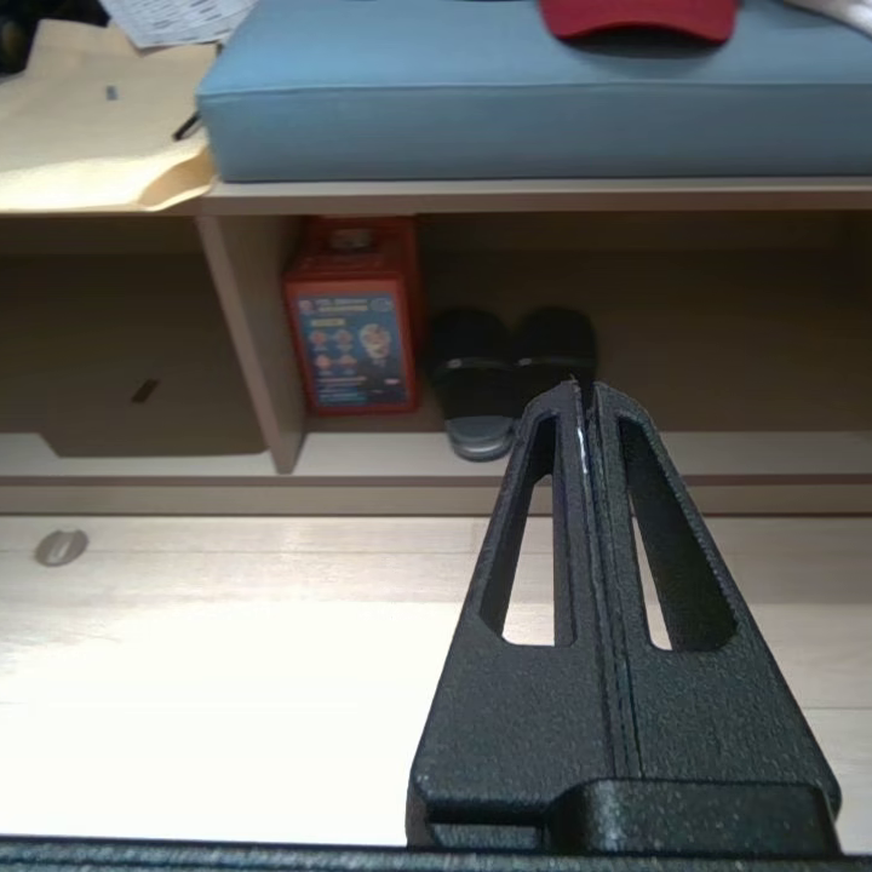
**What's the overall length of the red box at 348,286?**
20.8 centimeters

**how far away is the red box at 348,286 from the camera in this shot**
87.4 centimeters

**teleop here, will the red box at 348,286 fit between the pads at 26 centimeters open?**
yes

